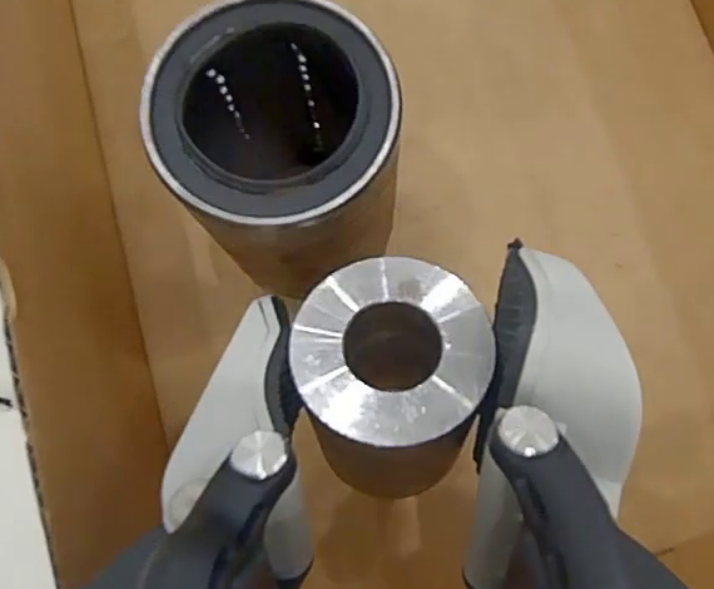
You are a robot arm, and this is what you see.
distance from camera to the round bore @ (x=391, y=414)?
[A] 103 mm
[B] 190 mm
A
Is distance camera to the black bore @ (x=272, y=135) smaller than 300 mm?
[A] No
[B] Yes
B
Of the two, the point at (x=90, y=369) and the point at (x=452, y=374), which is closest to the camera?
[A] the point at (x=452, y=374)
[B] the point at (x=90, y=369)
A
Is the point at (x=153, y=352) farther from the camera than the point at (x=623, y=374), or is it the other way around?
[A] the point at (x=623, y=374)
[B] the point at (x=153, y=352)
B
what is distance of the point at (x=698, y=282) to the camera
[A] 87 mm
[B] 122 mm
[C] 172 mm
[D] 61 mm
C
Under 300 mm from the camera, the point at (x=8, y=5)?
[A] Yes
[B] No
A
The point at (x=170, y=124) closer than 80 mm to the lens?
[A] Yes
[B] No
B
